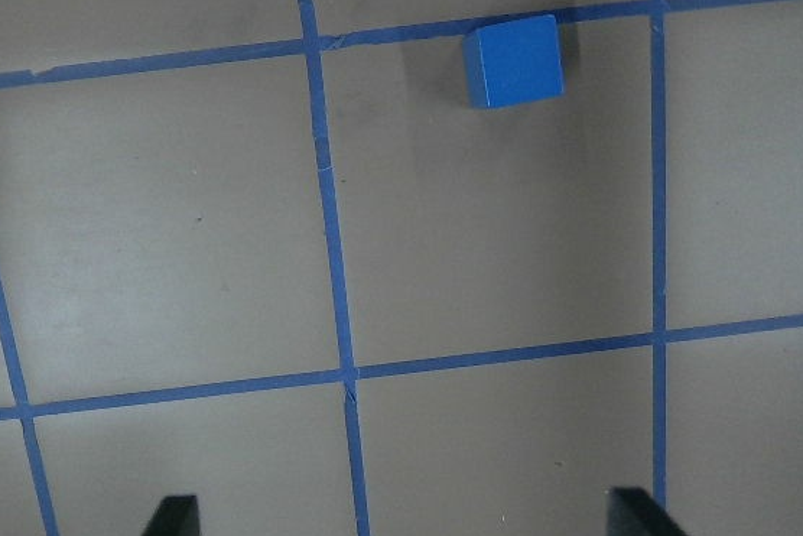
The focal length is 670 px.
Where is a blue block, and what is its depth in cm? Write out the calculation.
Pixel: (511, 58)
Opposite edges: (506, 23), (520, 103)
Size in the image = sqrt((520 - 506)^2 + (103 - 23)^2) = 81 px
Real size: about 4.9 cm
Distance from the camera = focal length * real size / size in the image = 670 * 4.9 / 81 = 40.5 cm
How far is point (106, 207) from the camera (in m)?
0.475
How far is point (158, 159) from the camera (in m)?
0.470
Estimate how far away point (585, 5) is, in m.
0.456
